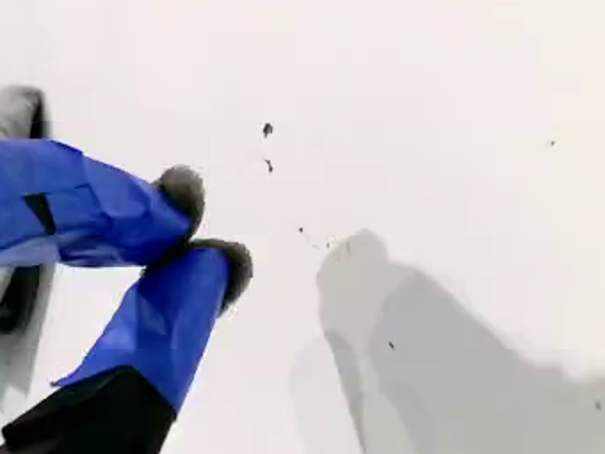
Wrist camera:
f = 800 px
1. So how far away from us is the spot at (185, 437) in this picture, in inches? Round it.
around 8 in
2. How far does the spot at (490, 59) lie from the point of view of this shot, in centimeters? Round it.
around 13 cm
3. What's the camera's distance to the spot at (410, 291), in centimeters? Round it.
around 14 cm
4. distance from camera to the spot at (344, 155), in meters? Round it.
around 0.16 m
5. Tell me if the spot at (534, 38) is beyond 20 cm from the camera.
no
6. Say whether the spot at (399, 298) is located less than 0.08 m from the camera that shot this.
no
